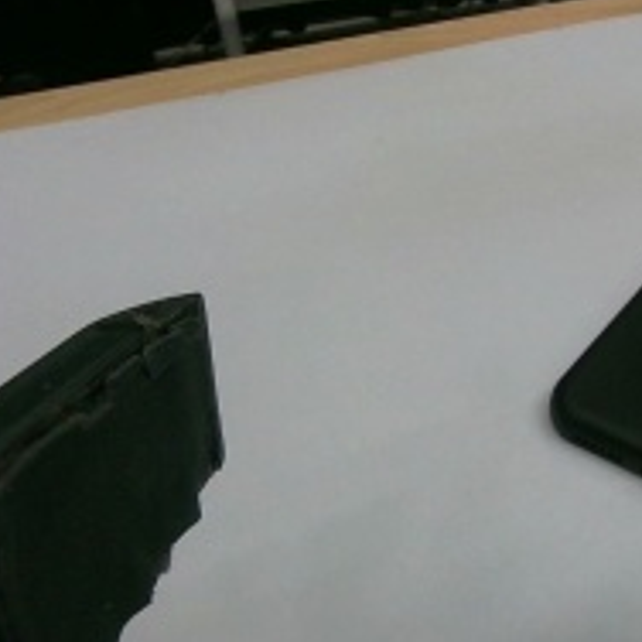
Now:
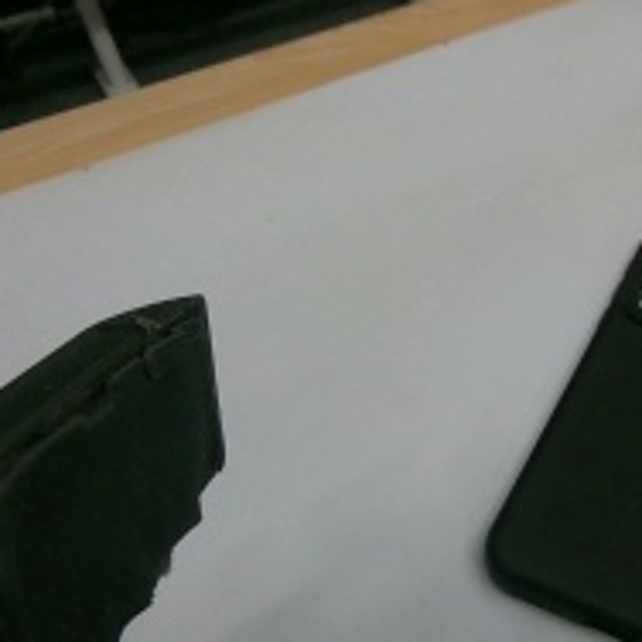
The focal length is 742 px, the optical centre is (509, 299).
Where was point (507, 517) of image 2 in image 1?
[577, 371]
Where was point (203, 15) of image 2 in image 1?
hidden
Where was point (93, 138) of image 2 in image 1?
[231, 81]
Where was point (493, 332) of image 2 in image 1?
[579, 241]
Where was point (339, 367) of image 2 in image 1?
[430, 252]
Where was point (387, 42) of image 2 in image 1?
[503, 32]
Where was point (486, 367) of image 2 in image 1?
[569, 266]
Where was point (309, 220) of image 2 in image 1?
[416, 143]
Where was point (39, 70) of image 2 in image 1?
hidden
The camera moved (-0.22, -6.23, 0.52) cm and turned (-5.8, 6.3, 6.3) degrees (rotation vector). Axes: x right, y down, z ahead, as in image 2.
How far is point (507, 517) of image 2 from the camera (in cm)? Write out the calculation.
Same point in image 1: (577, 371)
Lens distortion: small
Corrected for the turn = (577, 371) rotated by (5.8, -6.3, -6.3) degrees = (499, 292)
Shift in y = 292 − 517 = -225 px
Pixels from centre = 292 − 299 = -7 px
Depth = (focal length × move down − pixels from centre × move ahead) ÷ shift = (742 × (-6.23) − (-7) × 0.52) ÷ (-225) = (-4622.66 − (-3.64)) ÷ (-225) = -4619.02 ÷ (-225) = 20.5 cm
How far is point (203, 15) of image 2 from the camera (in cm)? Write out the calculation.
Same point in image 1: hidden, so can't triangulate
Depth ≈ 184.1 cm
